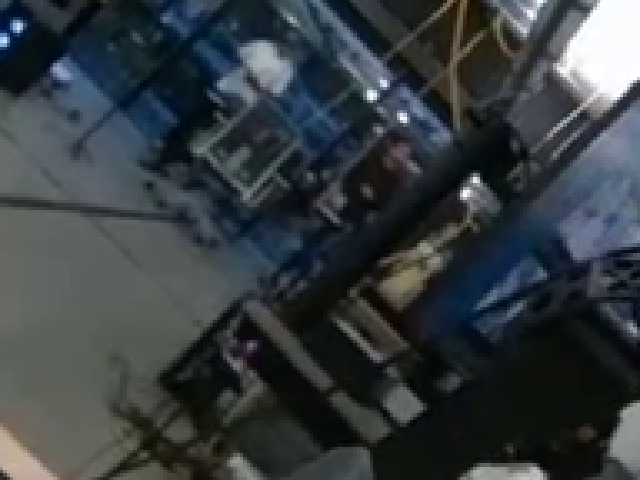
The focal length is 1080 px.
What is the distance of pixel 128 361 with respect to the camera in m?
4.14

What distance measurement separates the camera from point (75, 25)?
18.187 ft

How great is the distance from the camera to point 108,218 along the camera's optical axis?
533.0 cm

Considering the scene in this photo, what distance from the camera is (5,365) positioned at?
3381 mm

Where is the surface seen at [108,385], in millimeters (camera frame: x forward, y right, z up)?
(3815, -678, -488)

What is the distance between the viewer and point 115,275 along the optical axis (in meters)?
4.95

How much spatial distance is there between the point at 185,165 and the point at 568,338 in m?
4.97

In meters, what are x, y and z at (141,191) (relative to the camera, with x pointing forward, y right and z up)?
(5.515, -0.817, 0.225)

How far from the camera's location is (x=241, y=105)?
546.5cm

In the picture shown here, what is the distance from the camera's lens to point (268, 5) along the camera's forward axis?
17.847 ft

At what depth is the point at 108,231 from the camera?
5.34 metres

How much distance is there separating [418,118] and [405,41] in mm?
377

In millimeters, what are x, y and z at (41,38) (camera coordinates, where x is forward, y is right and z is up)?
(5506, -1256, 938)

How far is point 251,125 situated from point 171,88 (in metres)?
0.42

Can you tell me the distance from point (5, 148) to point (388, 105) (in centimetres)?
172.5

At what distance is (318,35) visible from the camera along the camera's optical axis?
5386 mm
